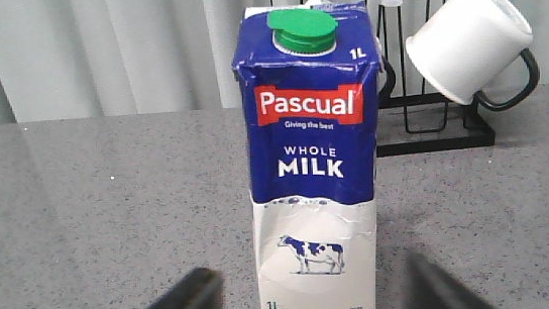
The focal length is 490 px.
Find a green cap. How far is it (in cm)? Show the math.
Position in the image: (303, 29)
Endpoints: (273, 30), (334, 30)
Apparent size = 334 - 273 = 61 px
Physical size: about 3.0 cm
Distance = focal length * physical size / apparent size = 490 * 3.0 / 61 = 24.1 cm
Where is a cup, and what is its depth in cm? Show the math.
Position in the image: (477, 33)
Endpoints: (441, 93), (521, 14)
Apparent size = sqrt((521 - 441)^2 + (93 - 14)^2) = 112 px
Physical size: about 10.4 cm
Distance = focal length * physical size / apparent size = 490 * 10.4 / 112 = 45.5 cm
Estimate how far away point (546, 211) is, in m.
0.432
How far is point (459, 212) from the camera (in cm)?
44.3
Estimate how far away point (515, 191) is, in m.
0.463
